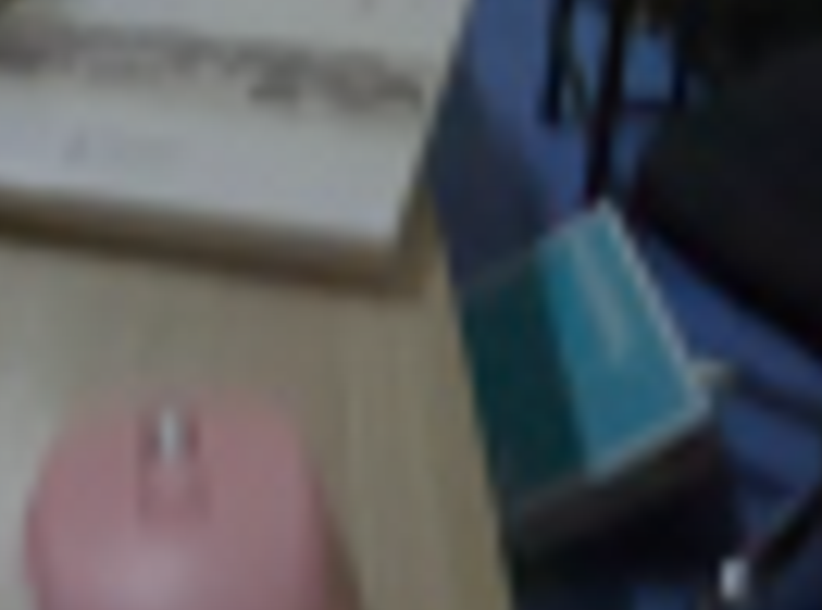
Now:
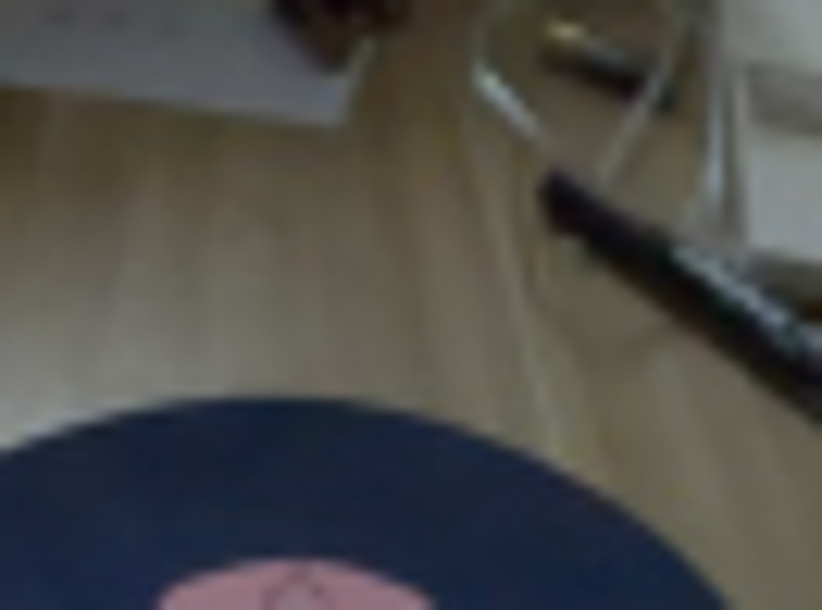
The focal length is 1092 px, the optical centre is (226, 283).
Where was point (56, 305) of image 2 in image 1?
out of view
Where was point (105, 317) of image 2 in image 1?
out of view
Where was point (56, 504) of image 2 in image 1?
out of view
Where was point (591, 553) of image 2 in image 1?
out of view
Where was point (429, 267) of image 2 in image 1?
out of view
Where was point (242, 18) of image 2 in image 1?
out of view
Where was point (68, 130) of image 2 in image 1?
out of view
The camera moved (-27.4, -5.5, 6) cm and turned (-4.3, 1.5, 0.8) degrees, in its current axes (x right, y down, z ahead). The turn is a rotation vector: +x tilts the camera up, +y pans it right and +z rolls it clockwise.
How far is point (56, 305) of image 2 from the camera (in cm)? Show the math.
Same point in image 1: out of view, so can't triangulate
Depth by eye: about 30.1 cm
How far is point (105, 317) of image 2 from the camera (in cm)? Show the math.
Same point in image 1: out of view, so can't triangulate
Depth by eye: about 29.6 cm
